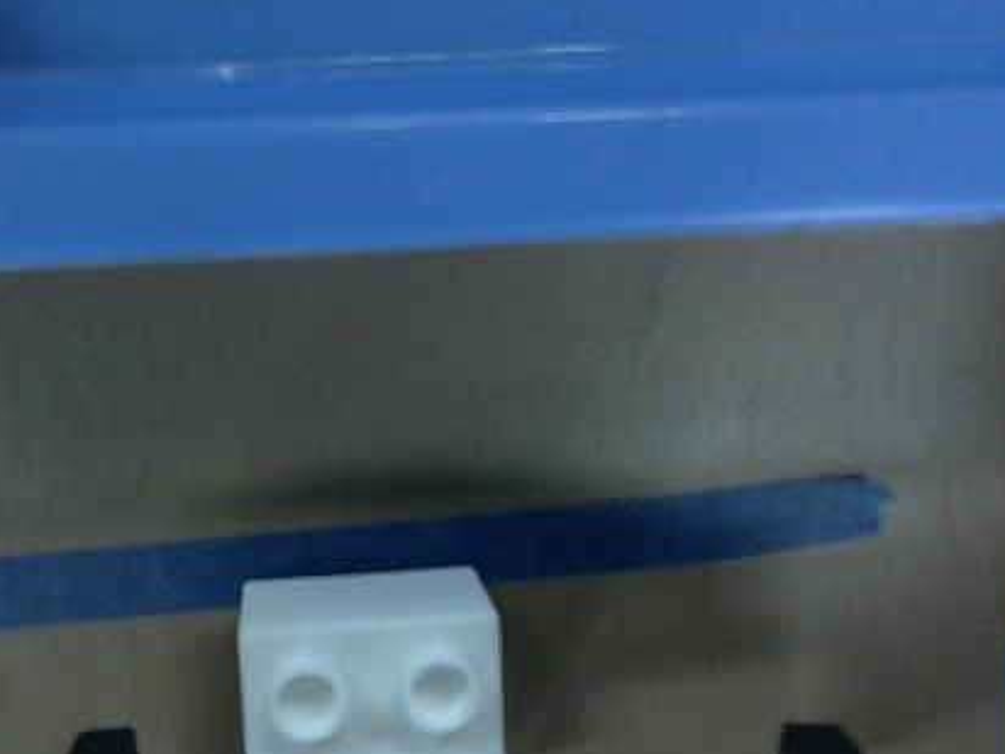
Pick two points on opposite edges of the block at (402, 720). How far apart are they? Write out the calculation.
Physical size ≈ 3.3 cm
Edge pixels: (246, 730), (501, 714)
Size in pixels = √((501 - 246)² + (730 - 714)²) = 256 px
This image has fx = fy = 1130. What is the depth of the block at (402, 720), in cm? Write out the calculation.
Depth = focal length × physical size / size in pixels = 1130 × 3.3 / 256 = 14.6 cm
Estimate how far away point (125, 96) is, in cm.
15.0
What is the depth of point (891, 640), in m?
0.17
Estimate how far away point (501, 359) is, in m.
0.16
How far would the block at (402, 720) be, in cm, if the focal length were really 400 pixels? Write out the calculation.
Depth = focal length × physical size / size in pixels = 400 × 3.3 / 256 = 5.2 cm
